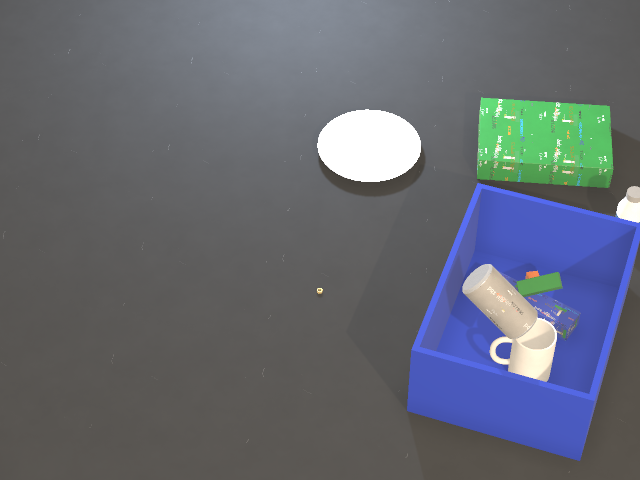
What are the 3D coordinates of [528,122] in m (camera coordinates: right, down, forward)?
(0.414, -0.234, 2.800)

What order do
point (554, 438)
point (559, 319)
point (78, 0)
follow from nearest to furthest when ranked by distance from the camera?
point (554, 438)
point (559, 319)
point (78, 0)

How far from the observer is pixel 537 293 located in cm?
250.3

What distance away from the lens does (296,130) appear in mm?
2865

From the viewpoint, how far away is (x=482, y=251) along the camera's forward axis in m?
2.635

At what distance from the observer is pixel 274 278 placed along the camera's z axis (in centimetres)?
260.0

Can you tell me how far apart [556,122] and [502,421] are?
73.2 centimetres

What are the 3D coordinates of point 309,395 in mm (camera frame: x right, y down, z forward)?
(-18, 267, 2422)

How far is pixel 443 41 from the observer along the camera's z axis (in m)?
3.050

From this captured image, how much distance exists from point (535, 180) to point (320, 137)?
1.429ft

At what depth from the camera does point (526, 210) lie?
251.7 cm

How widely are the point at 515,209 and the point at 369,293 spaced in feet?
1.002

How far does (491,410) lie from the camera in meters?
2.316

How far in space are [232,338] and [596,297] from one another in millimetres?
665

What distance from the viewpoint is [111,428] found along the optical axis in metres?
2.378

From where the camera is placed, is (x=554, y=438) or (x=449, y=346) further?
(x=449, y=346)

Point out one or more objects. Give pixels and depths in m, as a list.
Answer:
- mug [530,351]: 2.353 m
- plate [369,145]: 2.829 m

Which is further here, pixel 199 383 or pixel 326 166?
pixel 326 166
